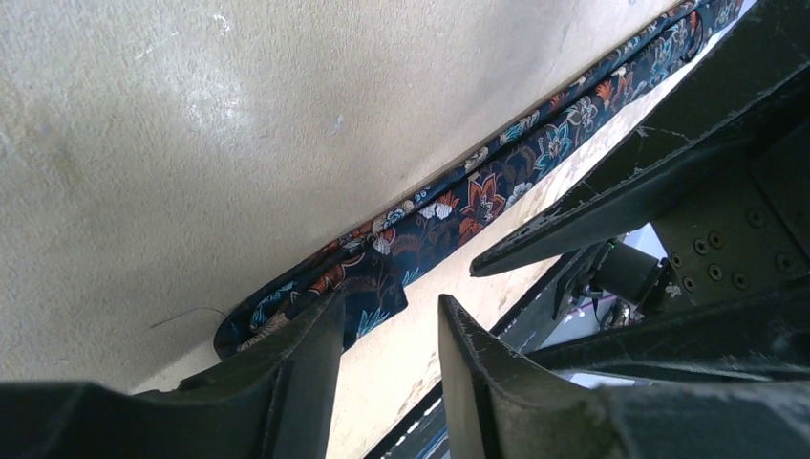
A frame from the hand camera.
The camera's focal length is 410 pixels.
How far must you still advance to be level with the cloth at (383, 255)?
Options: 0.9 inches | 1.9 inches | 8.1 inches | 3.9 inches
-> 0.9 inches
